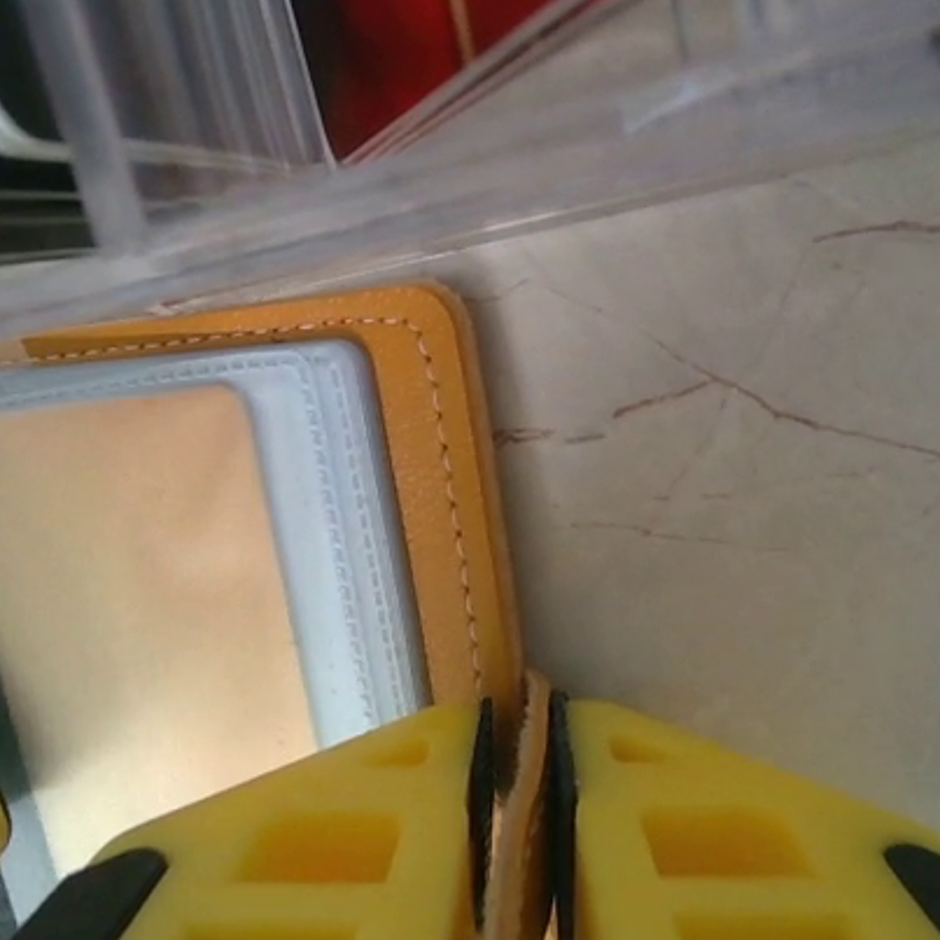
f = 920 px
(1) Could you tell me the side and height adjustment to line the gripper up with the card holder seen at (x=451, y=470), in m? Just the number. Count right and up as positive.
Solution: [-0.006, 0.027]
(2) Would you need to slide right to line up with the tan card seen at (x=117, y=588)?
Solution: no
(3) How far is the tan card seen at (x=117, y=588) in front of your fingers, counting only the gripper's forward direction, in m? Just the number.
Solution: 0.017
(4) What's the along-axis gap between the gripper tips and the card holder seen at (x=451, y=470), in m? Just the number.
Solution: 0.009
